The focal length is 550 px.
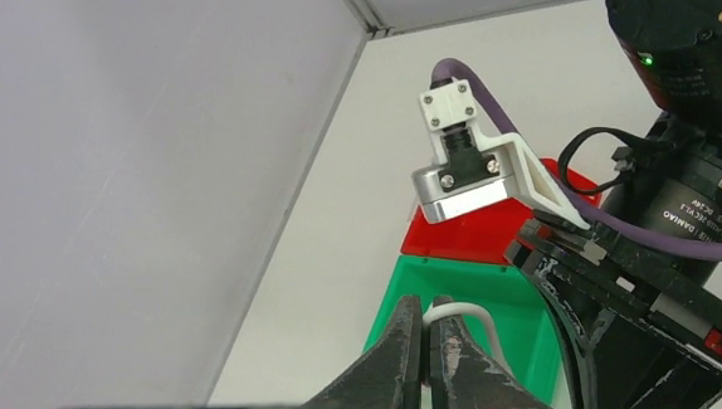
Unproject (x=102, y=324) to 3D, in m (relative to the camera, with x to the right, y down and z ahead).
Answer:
(-0.295, 0.139, 0.663)

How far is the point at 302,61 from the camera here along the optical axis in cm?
90.7

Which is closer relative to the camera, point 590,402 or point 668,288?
point 668,288

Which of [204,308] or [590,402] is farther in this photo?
[204,308]

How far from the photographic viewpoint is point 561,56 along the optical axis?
2.305ft

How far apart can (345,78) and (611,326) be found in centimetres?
81.7

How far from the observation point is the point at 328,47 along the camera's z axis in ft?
3.136

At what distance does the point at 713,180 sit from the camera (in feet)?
0.672

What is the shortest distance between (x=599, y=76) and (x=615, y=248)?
1.685 feet

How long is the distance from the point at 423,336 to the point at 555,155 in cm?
56.5

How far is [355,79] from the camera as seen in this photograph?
940 millimetres

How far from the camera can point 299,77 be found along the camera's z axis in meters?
0.904

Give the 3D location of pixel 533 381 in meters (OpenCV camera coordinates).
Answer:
(0.152, 0.157, 0.456)

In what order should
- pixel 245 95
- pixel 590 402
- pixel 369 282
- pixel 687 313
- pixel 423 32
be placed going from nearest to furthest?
pixel 687 313
pixel 590 402
pixel 369 282
pixel 245 95
pixel 423 32

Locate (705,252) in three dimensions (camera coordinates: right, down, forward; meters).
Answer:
(0.132, 0.018, 0.192)

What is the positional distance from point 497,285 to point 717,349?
32.0 centimetres

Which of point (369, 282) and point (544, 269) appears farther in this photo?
point (369, 282)

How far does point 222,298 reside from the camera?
785 millimetres

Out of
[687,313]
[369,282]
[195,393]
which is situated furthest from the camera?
[195,393]

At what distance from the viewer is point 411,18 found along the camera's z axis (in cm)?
99.2

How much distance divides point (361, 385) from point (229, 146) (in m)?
0.747

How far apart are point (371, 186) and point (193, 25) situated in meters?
0.313

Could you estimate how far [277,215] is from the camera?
0.865 metres
